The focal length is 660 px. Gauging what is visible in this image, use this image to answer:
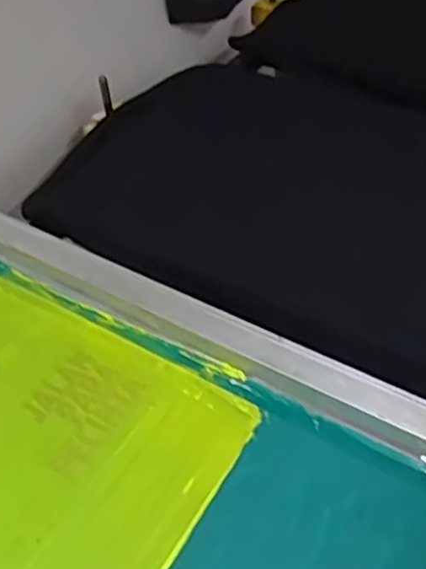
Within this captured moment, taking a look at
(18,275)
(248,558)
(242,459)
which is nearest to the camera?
(248,558)

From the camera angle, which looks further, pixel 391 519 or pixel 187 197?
pixel 187 197

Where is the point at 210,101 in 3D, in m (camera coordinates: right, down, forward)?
(-0.004, -0.309, 1.086)

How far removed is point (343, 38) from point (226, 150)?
0.33 metres

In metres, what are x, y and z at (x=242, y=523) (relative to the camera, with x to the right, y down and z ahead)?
(0.022, 0.178, 0.525)

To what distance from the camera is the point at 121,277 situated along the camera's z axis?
2.163 ft

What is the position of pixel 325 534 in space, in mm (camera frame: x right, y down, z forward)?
(85, 185, 519)

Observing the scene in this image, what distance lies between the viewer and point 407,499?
52.9 cm

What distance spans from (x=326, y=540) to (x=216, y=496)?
0.09 metres

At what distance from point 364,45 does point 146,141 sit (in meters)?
0.48

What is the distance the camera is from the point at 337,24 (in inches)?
46.88

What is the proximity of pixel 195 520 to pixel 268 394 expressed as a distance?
0.12 m

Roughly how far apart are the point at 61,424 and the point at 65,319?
120 millimetres

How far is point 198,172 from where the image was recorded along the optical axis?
1146 mm

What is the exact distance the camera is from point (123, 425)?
0.58 metres

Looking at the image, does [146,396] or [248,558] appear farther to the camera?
[146,396]

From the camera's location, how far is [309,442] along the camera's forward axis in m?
0.56

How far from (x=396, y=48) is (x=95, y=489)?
987mm

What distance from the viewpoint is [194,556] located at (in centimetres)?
50.8

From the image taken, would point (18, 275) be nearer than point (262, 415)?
No

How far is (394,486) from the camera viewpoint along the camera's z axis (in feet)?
1.76

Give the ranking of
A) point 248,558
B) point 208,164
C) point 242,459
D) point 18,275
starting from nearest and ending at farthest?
point 248,558, point 242,459, point 18,275, point 208,164

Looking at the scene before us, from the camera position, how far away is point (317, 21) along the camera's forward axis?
1181mm
